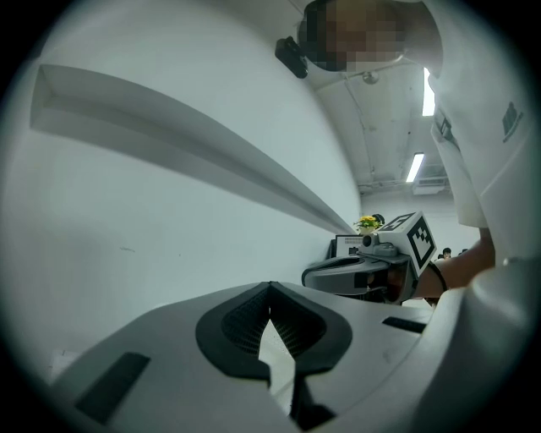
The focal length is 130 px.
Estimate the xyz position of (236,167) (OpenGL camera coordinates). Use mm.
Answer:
(-162, 236, -566)

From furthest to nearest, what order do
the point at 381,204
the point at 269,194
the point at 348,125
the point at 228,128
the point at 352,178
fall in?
the point at 381,204 → the point at 352,178 → the point at 348,125 → the point at 269,194 → the point at 228,128

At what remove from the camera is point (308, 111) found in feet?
2.984

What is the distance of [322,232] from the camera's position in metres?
1.324

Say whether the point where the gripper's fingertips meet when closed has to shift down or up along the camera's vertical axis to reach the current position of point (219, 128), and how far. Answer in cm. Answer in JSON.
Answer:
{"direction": "up", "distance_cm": 35.1}

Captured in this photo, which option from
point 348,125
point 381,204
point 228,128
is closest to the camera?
point 228,128

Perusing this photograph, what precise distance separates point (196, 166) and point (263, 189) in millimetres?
360

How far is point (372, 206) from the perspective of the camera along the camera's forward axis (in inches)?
141.80

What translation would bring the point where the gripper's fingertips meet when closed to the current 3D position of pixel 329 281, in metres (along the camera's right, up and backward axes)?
(0.060, -0.021, -0.022)

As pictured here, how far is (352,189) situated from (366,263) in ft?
8.841

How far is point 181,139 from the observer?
38.3 centimetres

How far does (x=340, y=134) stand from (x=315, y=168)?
71.66 inches

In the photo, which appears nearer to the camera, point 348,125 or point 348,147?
point 348,125

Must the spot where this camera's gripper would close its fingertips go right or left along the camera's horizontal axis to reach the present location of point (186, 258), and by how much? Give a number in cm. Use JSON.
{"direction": "left", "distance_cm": 31.9}

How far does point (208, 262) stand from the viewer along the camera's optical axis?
47.2 centimetres

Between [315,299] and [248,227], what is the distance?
563 millimetres

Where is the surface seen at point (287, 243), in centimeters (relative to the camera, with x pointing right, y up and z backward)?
(11.6, -17.7, -85.4)

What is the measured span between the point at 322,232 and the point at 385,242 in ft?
4.108

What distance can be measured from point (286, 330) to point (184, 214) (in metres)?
0.474

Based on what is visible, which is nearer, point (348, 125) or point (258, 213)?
point (258, 213)

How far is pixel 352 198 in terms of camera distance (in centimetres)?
219.2

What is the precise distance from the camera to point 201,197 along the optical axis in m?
0.456

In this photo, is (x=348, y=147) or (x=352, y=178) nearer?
(x=348, y=147)

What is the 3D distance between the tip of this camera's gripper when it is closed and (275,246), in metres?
0.669

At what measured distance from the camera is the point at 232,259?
0.552 m

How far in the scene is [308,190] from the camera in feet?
2.607

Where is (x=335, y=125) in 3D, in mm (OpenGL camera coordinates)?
(1084, 1546, -1750)
